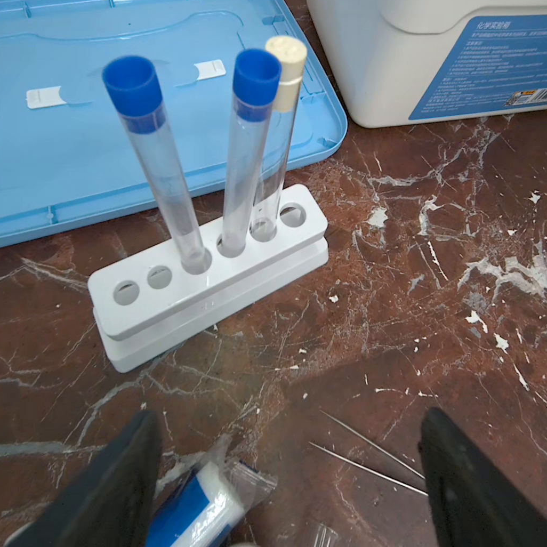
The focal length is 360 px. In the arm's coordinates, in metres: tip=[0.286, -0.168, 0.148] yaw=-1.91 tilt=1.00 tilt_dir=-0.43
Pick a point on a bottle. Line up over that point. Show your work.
Bottle: at (202, 502)
Spot straight below the gripper: (254, 442)
Offset right in the picture ≈ -0.026 m
Offset up in the picture ≈ -0.024 m
Picture right, in the arm's axes = (cos(yaw), sin(yaw)) = (cos(-1.91), sin(-1.91)) = (-0.333, -0.943)
Picture up, in the arm's axes = (-sin(yaw), cos(yaw)) = (0.943, -0.333)
Move = offset right · picture right + offset up · picture up = -0.026 · (-0.333, -0.943) + (-0.024) · (0.943, -0.333) = (-0.014, 0.033) m
Goal = tip + move = (0.286, -0.168) + (-0.014, 0.033) = (0.272, -0.135) m
Distance to move = √((-0.014)² + 0.033²) = 0.036 m
Lined up before the move (within 0.02 m)? 0.036 ≥ 0.02, so no
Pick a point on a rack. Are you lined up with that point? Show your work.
Rack: at (169, 306)
Spot straight below the gripper: (254, 442)
Offset right in the picture ≈ -0.052 m
Offset up in the picture ≈ 0.060 m
Picture right, in the arm's axes = (cos(yaw), sin(yaw)) = (cos(-1.91), sin(-1.91)) = (-0.333, -0.943)
Picture up, in the arm's axes = (-sin(yaw), cos(yaw)) = (0.943, -0.333)
Move = offset right · picture right + offset up · picture up = -0.052 · (-0.333, -0.943) + 0.060 · (0.943, -0.333) = (0.074, 0.029) m
Goal = tip + move = (0.286, -0.168) + (0.074, 0.029) = (0.360, -0.139) m
Distance to move = √(0.074² + 0.029²) = 0.079 m
Lined up (within 0.02 m)? 0.079 ≥ 0.02, so no
